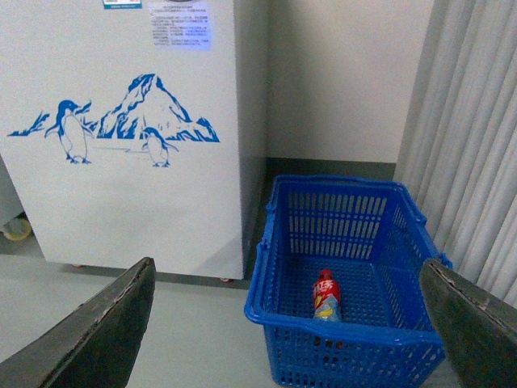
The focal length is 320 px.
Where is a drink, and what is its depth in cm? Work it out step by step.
Pixel: (325, 297)
Endpoints: (313, 295), (340, 295)
Span in pixels = 340 - 313 = 27 px
Real span ~ 6.1 cm
Depth = focal length * real span / span in pixels = 320 * 6.1 / 27 = 72.3 cm
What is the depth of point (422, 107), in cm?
88.8
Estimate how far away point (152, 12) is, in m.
0.493
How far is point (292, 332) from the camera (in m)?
0.516
